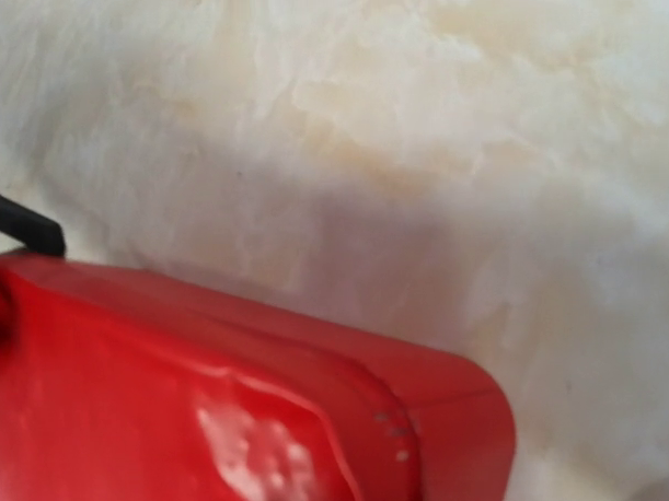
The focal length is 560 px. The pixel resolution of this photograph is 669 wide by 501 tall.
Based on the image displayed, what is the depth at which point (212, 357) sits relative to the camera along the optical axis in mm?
103

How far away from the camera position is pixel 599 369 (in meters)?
0.124

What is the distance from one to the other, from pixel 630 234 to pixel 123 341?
12.0cm

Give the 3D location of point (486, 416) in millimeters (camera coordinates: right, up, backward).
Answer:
(33, -36, -116)

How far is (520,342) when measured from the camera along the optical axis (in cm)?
13.6

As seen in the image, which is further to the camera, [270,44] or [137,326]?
[270,44]

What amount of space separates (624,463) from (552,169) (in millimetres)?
74

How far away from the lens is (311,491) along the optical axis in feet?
0.272

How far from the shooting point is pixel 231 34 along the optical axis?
0.722 ft

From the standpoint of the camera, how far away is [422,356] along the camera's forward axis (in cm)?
13.1

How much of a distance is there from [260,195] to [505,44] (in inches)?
3.79

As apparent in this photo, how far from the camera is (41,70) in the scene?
0.333m

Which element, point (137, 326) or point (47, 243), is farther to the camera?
point (47, 243)

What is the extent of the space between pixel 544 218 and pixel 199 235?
0.129 m

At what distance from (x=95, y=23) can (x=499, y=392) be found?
0.295m

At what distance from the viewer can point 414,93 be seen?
165 mm

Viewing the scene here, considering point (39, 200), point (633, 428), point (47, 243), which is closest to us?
point (633, 428)

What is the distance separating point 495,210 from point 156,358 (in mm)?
93

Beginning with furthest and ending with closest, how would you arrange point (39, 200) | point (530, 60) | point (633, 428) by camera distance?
point (39, 200)
point (530, 60)
point (633, 428)

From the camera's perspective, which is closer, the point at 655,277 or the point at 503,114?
the point at 655,277

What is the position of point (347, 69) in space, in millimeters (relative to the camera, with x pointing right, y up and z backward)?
(4, 60, -182)

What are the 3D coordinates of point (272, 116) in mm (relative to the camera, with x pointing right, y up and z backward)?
(-23, 49, -199)

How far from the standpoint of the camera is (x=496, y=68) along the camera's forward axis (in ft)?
0.494
